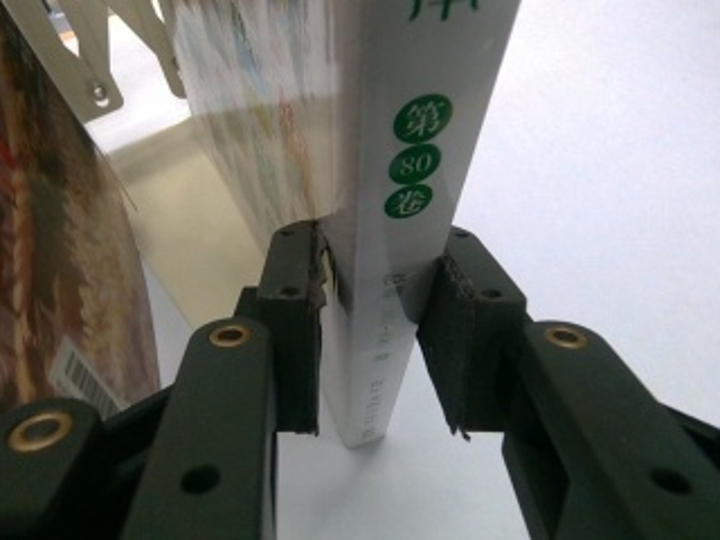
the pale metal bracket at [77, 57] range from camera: 23 cm.
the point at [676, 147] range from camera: 28 cm.
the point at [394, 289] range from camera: 9 cm.
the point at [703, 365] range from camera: 21 cm.
